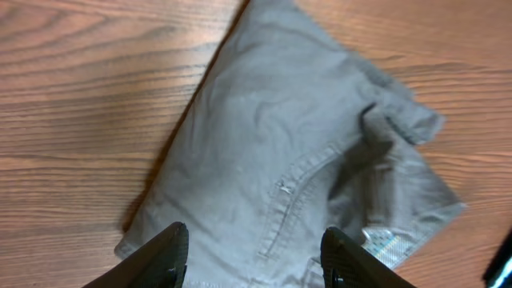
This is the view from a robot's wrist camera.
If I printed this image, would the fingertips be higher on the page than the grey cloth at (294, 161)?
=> No.
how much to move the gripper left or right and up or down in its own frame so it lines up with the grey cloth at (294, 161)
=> 3.7cm right; 5.7cm down.
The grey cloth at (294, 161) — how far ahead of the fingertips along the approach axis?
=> 15.5cm.
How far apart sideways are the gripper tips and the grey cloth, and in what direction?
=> 3.7cm right.
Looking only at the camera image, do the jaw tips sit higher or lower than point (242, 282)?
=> Higher.
